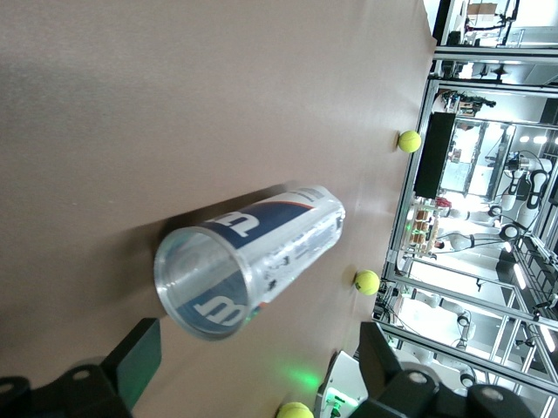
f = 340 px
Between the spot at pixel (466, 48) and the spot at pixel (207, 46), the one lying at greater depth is the spot at pixel (466, 48).
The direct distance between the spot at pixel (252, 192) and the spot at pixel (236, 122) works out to 74 mm.
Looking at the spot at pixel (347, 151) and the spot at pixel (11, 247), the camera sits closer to the spot at pixel (11, 247).
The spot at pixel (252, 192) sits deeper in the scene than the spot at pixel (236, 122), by 50 mm.
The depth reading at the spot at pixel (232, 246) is 203 mm.
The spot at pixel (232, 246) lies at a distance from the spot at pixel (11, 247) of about 105 mm.
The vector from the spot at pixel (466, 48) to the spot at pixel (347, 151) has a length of 1121 mm.
